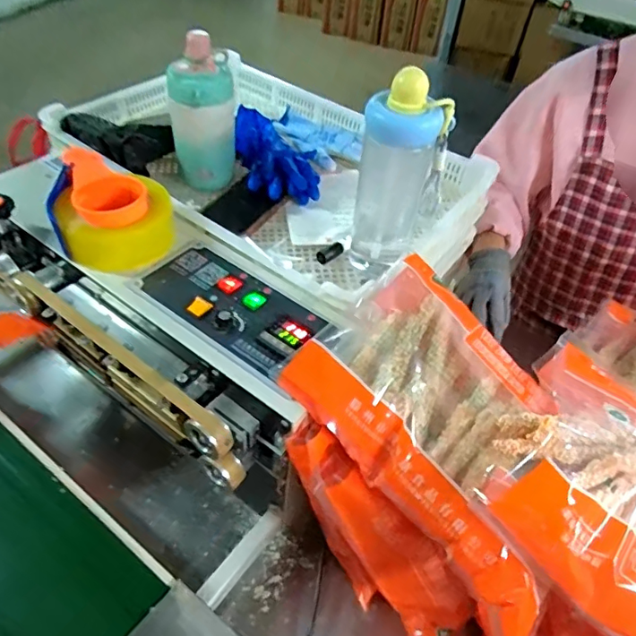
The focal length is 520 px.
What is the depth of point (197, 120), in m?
0.658
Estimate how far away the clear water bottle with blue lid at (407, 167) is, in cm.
58.9
